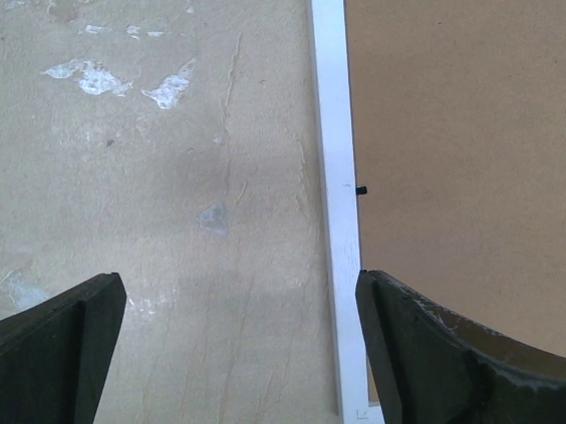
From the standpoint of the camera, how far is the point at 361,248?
232 millimetres

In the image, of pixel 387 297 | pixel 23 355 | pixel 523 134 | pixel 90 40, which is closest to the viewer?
pixel 23 355

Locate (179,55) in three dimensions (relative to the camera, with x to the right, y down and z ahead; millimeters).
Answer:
(-52, -77, 210)

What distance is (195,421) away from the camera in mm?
252

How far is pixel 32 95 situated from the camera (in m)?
0.21

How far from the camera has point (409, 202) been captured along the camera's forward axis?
0.23 metres

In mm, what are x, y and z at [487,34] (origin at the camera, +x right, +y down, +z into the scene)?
(101, -88, 216)

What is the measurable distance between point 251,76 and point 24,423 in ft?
0.58

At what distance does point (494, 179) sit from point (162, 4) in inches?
7.55

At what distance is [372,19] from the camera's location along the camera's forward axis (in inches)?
8.26

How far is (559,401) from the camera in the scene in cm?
5.5

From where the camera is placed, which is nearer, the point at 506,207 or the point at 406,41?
the point at 406,41

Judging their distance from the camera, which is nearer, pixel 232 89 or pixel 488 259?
pixel 232 89

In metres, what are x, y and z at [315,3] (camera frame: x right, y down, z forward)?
(0.015, -0.099, 0.204)

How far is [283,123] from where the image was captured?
222 millimetres

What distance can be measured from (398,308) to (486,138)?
0.15m

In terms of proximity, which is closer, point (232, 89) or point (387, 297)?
point (387, 297)

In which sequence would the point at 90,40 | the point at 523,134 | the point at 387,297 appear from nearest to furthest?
the point at 387,297, the point at 90,40, the point at 523,134

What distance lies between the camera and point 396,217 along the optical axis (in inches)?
9.09

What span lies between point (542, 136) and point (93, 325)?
23.1 cm

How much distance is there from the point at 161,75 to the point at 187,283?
0.359 ft

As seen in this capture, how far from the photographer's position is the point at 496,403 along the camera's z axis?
0.228 feet

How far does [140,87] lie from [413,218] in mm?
156
